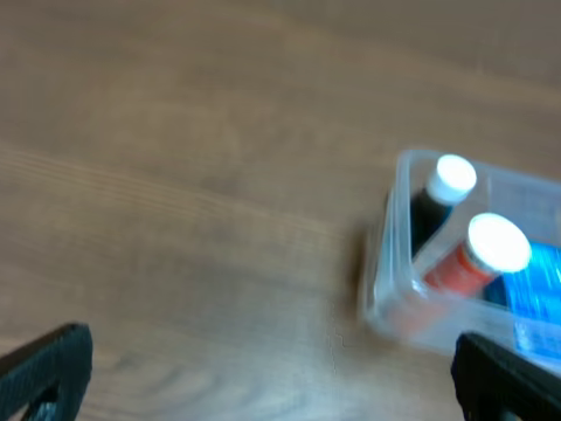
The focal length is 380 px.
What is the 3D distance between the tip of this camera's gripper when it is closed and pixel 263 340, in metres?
0.211

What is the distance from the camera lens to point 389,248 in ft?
0.925

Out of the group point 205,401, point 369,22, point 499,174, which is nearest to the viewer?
point 205,401

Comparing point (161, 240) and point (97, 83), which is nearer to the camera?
point (161, 240)

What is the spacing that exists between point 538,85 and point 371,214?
421 millimetres

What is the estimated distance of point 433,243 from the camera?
0.379 metres

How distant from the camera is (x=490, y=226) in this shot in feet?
0.714

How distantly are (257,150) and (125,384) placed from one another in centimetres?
25.3

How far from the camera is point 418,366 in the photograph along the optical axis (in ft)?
1.002

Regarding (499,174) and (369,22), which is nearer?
(499,174)

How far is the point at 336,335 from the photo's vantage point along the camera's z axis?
30.8cm

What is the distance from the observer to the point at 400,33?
0.582 metres

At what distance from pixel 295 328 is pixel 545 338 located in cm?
17.0

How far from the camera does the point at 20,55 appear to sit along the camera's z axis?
432mm

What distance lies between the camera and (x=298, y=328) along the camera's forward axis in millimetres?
305

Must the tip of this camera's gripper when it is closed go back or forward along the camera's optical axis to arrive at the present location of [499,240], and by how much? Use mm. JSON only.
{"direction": "forward", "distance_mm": 118}

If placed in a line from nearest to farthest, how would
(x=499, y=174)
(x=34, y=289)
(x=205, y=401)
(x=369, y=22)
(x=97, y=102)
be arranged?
1. (x=205, y=401)
2. (x=34, y=289)
3. (x=499, y=174)
4. (x=97, y=102)
5. (x=369, y=22)

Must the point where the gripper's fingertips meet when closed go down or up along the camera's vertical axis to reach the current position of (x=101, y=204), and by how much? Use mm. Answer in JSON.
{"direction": "up", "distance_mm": 40}

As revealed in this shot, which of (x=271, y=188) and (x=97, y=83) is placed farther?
(x=97, y=83)

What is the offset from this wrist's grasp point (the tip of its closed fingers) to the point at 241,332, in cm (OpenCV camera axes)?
(-2.7, 6.1, 20.0)

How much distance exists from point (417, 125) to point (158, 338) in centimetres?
39.2

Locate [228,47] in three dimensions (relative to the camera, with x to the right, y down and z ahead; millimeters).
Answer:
(-71, -221, 512)

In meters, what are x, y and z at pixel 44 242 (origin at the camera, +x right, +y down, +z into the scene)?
(-0.195, 0.027, 0.307)

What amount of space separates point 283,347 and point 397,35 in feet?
1.663

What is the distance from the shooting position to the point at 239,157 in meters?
0.400

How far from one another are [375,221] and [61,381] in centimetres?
33.5

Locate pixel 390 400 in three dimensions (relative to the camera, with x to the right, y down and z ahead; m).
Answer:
(0.083, 0.143, 0.286)
